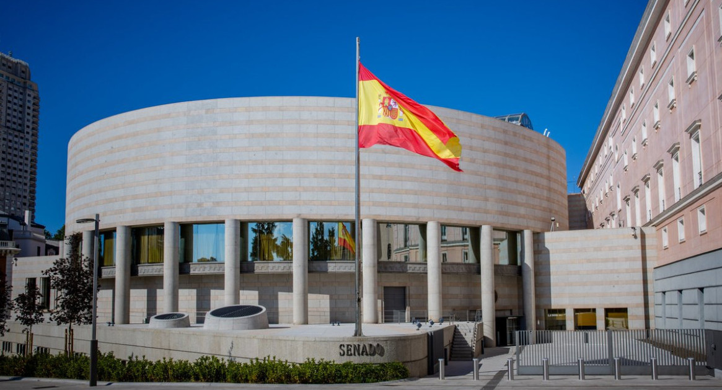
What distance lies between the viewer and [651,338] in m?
31.2

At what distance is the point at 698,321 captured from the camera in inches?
1406

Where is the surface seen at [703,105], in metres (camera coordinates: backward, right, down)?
(-33.44, 16.02, -4.20)

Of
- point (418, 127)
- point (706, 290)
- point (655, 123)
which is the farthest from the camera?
point (655, 123)

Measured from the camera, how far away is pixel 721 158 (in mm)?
30656

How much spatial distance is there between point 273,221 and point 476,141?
53.9 ft

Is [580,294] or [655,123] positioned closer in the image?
[655,123]

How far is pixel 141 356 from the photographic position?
3834cm

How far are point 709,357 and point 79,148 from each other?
47.2 metres

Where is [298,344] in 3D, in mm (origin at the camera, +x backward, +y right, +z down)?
(-29531, -2585, 6167)

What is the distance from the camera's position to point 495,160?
5481 centimetres

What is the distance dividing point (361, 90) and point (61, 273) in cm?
2483

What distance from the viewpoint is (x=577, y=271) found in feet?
182

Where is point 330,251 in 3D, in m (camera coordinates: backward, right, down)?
(-50.84, -2.20, 4.01)

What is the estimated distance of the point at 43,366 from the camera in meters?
36.5

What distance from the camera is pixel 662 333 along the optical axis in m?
31.5

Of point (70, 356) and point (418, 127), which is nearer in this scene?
point (418, 127)

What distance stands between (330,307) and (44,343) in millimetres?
19408

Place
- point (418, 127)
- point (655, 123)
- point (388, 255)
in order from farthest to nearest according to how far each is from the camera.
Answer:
1. point (388, 255)
2. point (655, 123)
3. point (418, 127)

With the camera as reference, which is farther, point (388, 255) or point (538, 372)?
point (388, 255)

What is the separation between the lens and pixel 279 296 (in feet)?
168

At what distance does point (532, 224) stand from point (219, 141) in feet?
83.3

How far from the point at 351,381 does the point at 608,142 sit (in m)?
48.6
